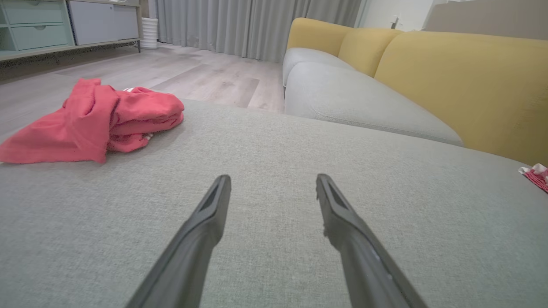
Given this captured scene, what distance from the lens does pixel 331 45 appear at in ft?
8.652

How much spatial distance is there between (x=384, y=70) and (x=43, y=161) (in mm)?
1704

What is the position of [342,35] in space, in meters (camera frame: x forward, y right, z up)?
(2.572, 0.806, 1.403)

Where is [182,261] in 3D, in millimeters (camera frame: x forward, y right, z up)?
(60, -26, -31)

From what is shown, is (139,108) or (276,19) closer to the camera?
(139,108)

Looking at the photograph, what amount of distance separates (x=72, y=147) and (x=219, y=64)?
276.7cm

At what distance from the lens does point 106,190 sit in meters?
0.214

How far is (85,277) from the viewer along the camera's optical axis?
5.91 inches

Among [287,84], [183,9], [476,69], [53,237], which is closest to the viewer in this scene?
[53,237]

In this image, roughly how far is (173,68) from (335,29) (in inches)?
74.24

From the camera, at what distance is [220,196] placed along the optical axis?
0.088 metres

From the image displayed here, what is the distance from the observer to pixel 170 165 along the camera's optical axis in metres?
0.259

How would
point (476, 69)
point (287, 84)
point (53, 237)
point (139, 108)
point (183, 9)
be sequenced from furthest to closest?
point (183, 9), point (287, 84), point (476, 69), point (139, 108), point (53, 237)

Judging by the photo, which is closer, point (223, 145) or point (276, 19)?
point (223, 145)

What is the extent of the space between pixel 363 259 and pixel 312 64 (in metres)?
1.538

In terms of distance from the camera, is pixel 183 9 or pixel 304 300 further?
pixel 183 9

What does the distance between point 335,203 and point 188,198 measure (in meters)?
0.180

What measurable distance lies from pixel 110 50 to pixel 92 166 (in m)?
2.998

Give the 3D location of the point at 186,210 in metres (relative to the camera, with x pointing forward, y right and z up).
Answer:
(0.208, -0.086, -0.056)

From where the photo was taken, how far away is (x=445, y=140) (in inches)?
26.96

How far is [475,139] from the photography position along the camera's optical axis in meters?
0.716

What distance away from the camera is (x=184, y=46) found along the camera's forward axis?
3542 millimetres

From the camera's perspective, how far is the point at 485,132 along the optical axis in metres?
0.689
